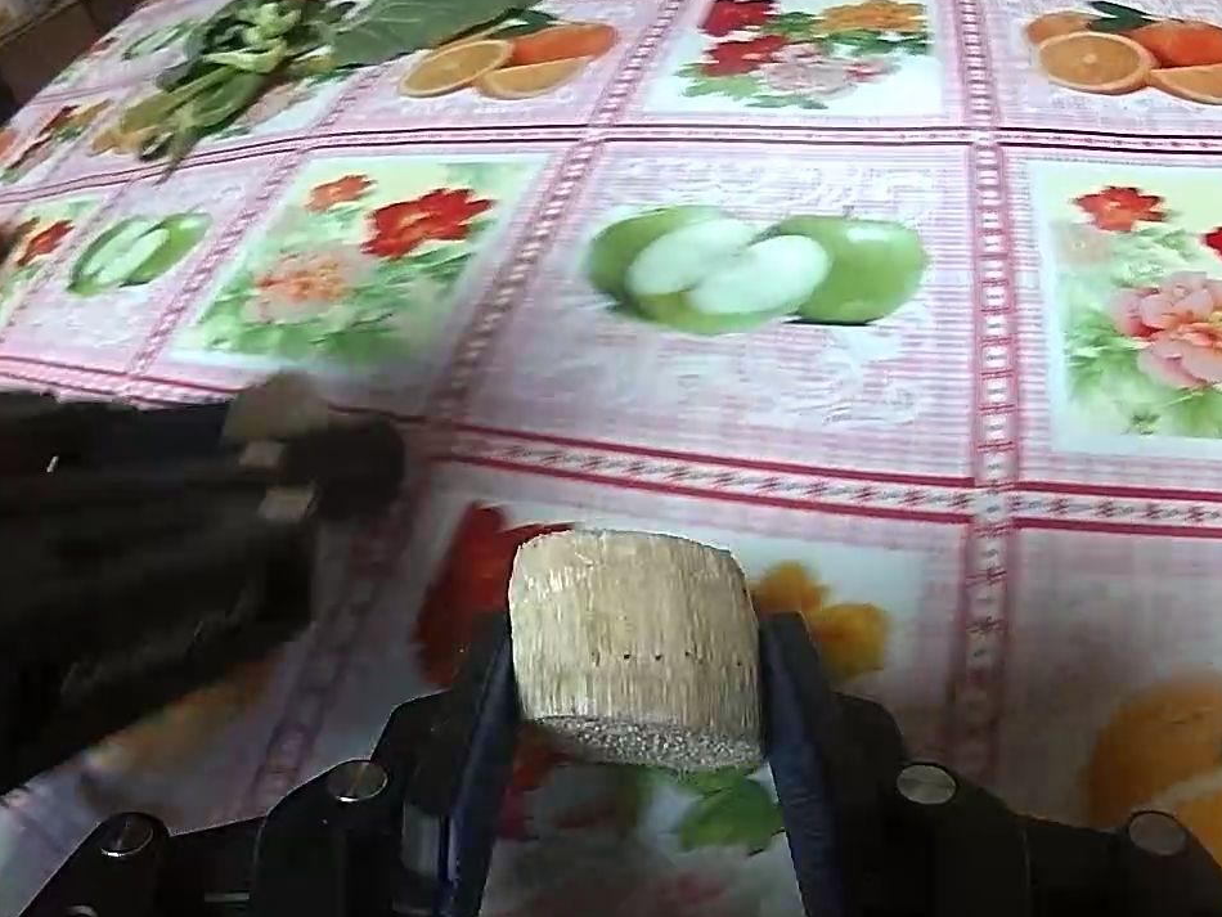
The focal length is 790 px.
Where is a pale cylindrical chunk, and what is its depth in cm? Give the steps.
Position in the image: (633, 630)
Edges: (513, 654), (757, 645)
Size in the image = √((757 - 513)² + (654 - 645)²) = 244 px
Real size ≈ 3.3 cm
Depth = focal length · real size / size in the image = 790 · 3.3 / 244 = 10.7 cm
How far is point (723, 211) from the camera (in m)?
0.206
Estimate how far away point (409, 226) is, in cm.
23.1
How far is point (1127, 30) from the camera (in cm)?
21.6
